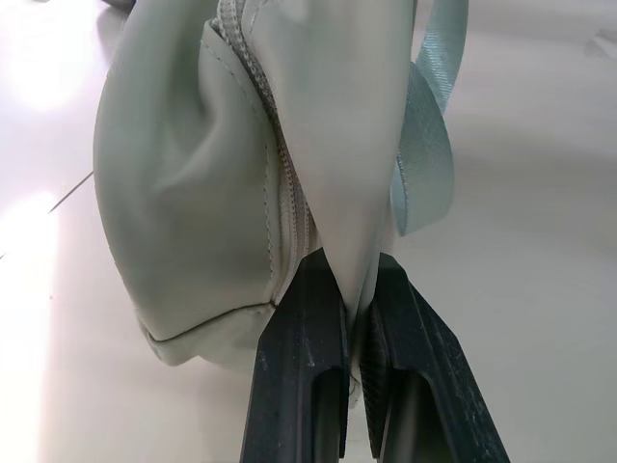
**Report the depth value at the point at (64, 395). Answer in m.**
0.184 m

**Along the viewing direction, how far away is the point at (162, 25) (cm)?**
9.4 cm

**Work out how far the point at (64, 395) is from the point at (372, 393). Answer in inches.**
7.2 in

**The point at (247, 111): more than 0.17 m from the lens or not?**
No

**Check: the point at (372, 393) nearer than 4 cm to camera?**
No

